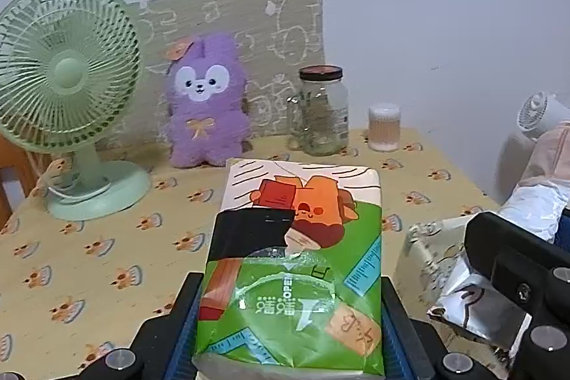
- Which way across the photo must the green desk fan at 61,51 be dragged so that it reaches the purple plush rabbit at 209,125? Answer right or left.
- right
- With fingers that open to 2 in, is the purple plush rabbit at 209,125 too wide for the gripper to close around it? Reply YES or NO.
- YES
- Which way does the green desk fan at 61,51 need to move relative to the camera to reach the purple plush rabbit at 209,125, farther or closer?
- farther
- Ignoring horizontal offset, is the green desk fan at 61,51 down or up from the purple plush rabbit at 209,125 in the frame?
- up
